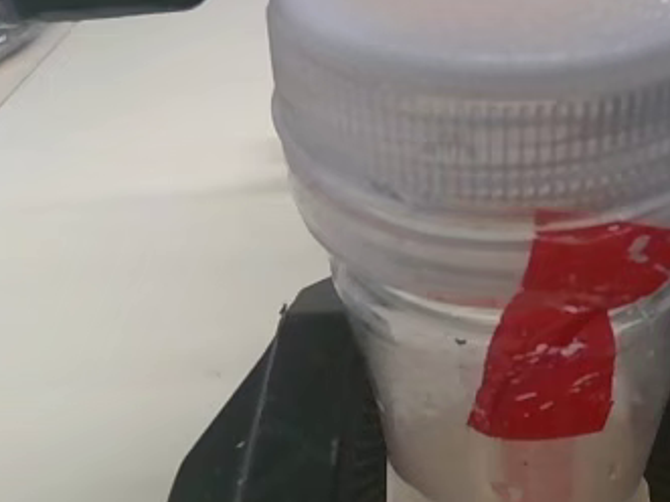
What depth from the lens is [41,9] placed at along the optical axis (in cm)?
6.4

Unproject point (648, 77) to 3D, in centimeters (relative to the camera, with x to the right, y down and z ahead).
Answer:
(2.0, -1.1, 4.9)

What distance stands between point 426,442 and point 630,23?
3.9 centimetres

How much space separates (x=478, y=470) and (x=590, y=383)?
1.4 centimetres

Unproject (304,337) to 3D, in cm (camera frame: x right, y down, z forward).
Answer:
(-0.2, 0.7, 7.0)

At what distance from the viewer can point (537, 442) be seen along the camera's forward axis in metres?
0.063

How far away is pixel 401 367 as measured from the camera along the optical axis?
66 mm

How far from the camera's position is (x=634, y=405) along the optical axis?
2.51 inches

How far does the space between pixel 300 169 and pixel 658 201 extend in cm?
2.7

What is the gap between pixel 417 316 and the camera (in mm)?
61

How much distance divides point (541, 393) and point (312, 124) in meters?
0.026

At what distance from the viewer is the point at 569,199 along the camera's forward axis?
0.052 m

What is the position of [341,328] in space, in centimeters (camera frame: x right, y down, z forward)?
(0.1, 0.7, 7.0)

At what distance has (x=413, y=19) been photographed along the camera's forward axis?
0.054 m

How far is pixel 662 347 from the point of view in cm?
6.2

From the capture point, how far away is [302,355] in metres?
0.068
